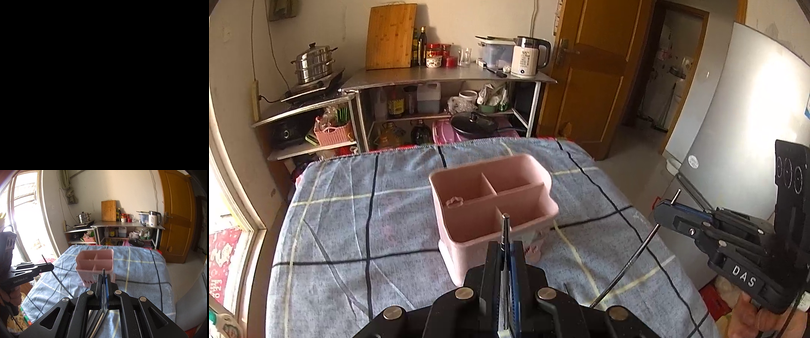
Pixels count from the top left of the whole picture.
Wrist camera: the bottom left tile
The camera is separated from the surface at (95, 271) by 0.28 metres.
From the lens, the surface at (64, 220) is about 1.39 metres away.
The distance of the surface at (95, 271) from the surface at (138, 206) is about 1.54 metres.
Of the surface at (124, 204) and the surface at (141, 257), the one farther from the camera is the surface at (124, 204).
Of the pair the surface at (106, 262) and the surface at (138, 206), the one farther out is the surface at (138, 206).
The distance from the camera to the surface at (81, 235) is 1.58 metres.
